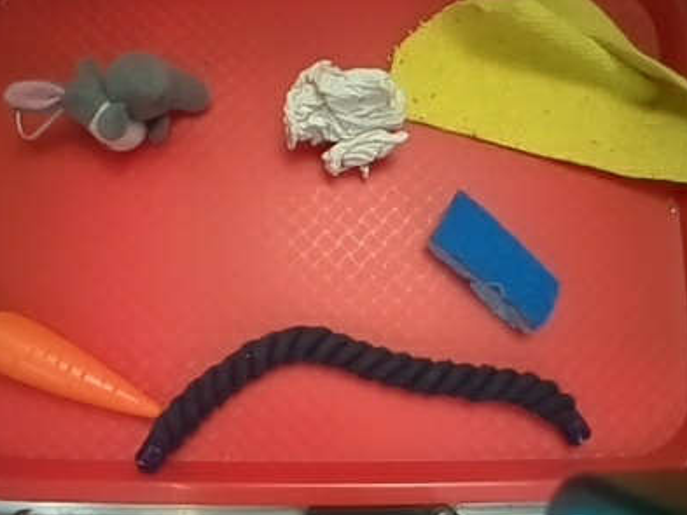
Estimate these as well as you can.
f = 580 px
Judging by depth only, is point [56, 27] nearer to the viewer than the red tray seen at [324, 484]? no
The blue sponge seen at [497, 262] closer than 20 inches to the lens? yes
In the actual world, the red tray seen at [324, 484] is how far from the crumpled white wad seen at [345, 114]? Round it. about 7 inches
